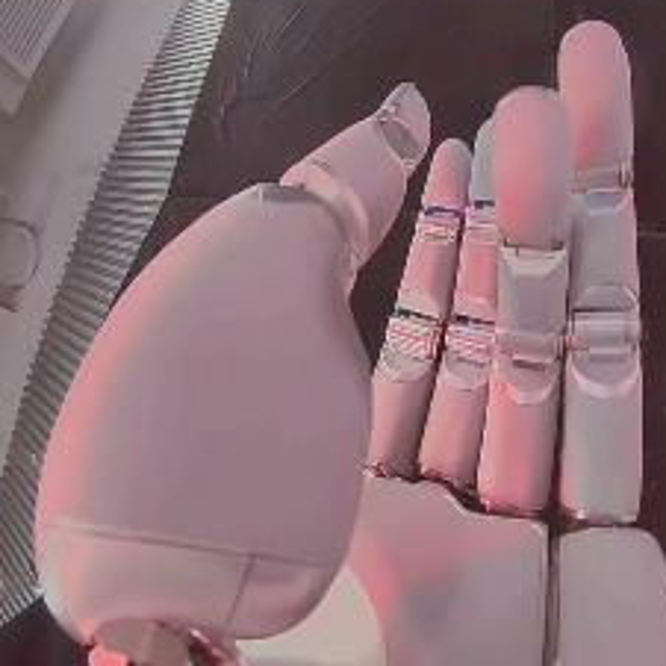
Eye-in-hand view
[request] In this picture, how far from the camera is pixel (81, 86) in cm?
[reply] approx. 148.2 cm
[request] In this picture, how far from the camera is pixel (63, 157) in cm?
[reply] approx. 135.8 cm
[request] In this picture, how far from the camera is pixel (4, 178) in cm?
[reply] approx. 139.4 cm
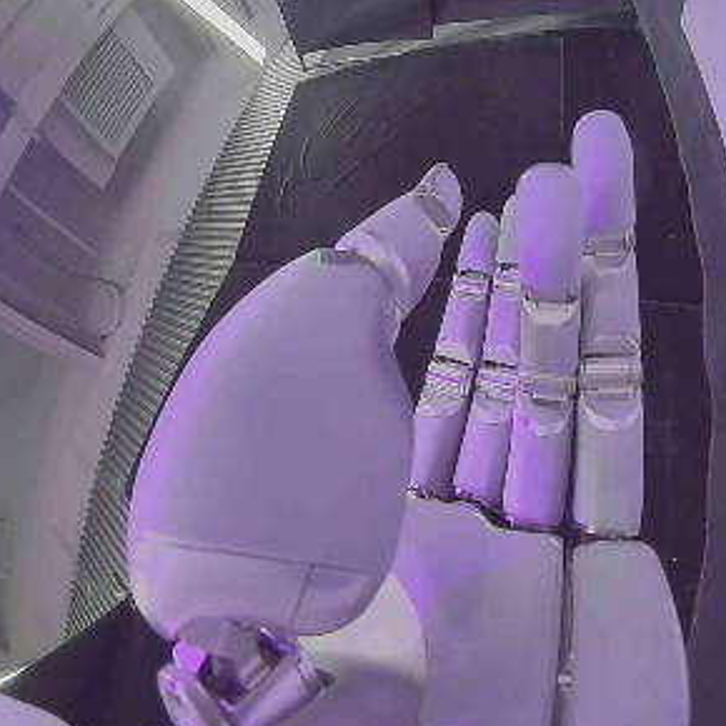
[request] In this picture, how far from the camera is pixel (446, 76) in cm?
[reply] approx. 93.0 cm
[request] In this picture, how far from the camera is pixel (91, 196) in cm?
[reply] approx. 142.0 cm
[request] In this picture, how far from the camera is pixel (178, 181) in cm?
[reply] approx. 145.8 cm
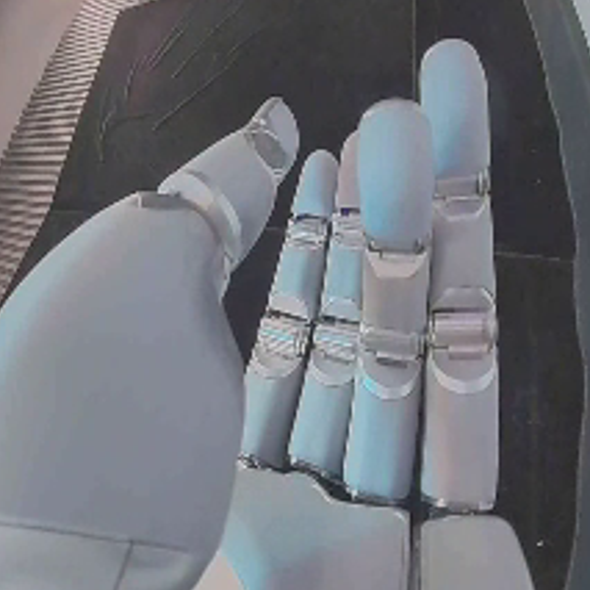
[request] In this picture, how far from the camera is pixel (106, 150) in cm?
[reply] approx. 97.5 cm
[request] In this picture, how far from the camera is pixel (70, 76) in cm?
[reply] approx. 117.2 cm
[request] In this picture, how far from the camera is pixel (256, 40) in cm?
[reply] approx. 97.4 cm
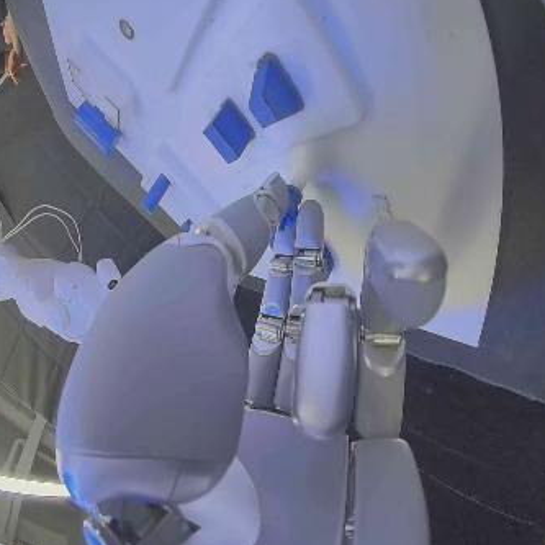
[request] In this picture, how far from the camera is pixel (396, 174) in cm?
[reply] approx. 9.9 cm
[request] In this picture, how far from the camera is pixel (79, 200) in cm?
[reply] approx. 100.4 cm
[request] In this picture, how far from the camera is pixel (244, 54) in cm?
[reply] approx. 8.3 cm
